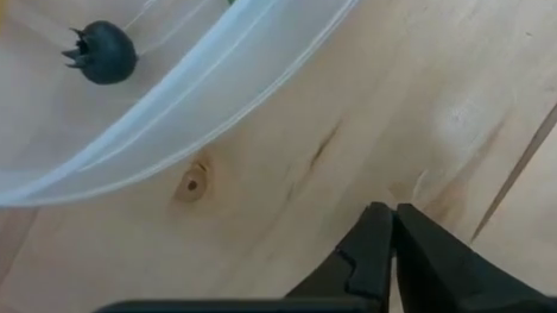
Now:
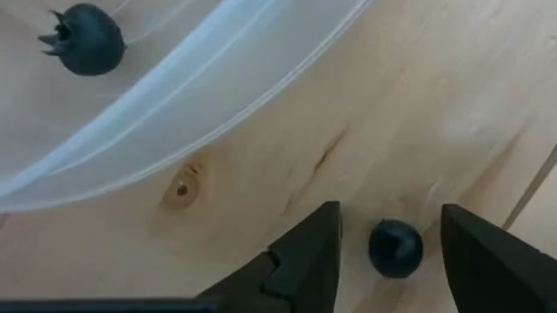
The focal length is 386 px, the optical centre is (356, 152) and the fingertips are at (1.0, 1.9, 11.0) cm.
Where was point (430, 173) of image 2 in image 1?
[418, 163]
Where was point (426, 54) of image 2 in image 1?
[410, 53]
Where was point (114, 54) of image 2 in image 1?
[128, 65]
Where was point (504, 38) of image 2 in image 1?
[482, 36]
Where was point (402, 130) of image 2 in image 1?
[391, 123]
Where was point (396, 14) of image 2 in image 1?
[380, 18]
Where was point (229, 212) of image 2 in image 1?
[236, 203]
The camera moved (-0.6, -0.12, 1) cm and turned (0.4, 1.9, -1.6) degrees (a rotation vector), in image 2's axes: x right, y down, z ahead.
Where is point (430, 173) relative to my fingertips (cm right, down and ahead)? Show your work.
Same point in image 1: (418, 163)
Lens distortion: small
With the camera's turn undone = (418, 163) rotated by (-0.4, -1.9, 1.6) degrees = (405, 167)
Parallax in x = 405 - 430 = -25 px
Pixels from centre = 405 - 356 = 49 px
Depth = (focal length · move right - pixels from centre · move ahead) / parallax = (386 · (-0.6) - 49 · 1) / (-25) = (-231.6 - 49) / (-25) = -280.6 / (-25) = 11.2 cm
Right of the camera = (x - centre x) · depth / focal length = (430 - 356) · 11.2 / 386 = 2.1 cm
Down from the camera = (y - centre y) · depth / focal length = (173 - 152) · 11.2 / 386 = 0.6 cm
Offset = (right, down, depth) - fingertips = (2.1, 0.6, 11.2) - (1.0, 1.9, 11.0) = (1.1, -1.3, 0.2) cm
Between the fingers? maybe
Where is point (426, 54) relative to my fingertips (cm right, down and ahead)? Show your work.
Same point in image 1: (410, 53)
Lens distortion: small
With the camera's turn undone = (410, 53) rotated by (-0.4, -1.9, 1.6) degrees = (400, 58)
Parallax in x = 400 - 426 = -26 px
Pixels from centre = 400 - 356 = 44 px
Depth = (focal length · move right - pixels from centre · move ahead) / parallax = (386 · (-0.6) - 44 · 1) / (-26) = (-231.6 - 44) / (-26) = -275.6 / (-26) = 10.6 cm
Right of the camera = (x - centre x) · depth / focal length = (426 - 356) · 10.6 / 386 = 1.9 cm
Down from the camera = (y - centre y) · depth / focal length = (54 - 152) · 10.6 / 386 = -2.7 cm
Offset = (right, down, depth) - fingertips = (1.9, -2.7, 10.6) - (1.0, 1.9, 11.0) = (0.9, -4.6, -0.4) cm
Between the fingers? no
